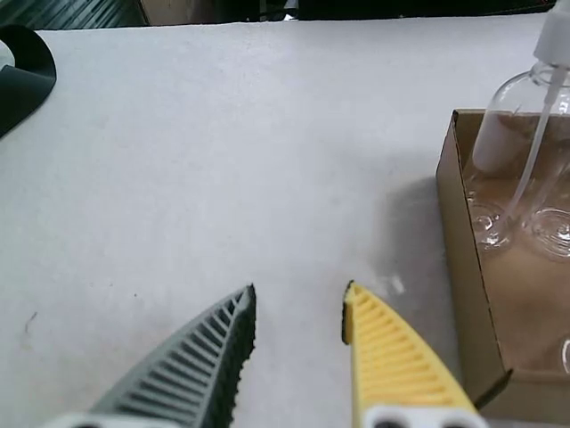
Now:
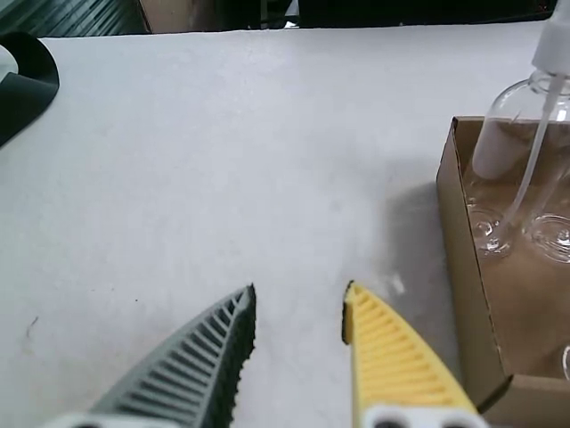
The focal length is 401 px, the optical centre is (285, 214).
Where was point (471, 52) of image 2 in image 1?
[472, 44]
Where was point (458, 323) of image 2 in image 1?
[457, 317]
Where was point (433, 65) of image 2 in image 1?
[433, 58]
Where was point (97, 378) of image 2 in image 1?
[96, 373]
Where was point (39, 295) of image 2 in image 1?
[37, 290]
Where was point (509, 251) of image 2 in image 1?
[509, 245]
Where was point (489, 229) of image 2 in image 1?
[489, 223]
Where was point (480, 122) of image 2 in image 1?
[481, 115]
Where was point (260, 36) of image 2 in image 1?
[259, 28]
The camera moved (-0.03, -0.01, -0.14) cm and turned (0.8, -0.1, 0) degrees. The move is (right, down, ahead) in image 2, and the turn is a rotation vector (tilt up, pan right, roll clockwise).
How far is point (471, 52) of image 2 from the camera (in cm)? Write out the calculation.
In image 1: (472, 44)
Lens distortion: small
Corrected for the turn = (472, 44) rotated by (-0.8, 0.1, 0) degrees = (472, 50)
Disparity in y = 50 - 52 = -2 px, too small to triangulate
Depth ~ 37.0 cm
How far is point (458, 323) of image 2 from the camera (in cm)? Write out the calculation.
In image 1: (457, 317)
Lens distortion: small
Corrected for the turn = (457, 317) rotated by (-0.8, 0.1, 0) degrees = (458, 323)
Disparity in x = 458 - 458 = 0 px, too small to triangulate
Depth ~ 20.0 cm
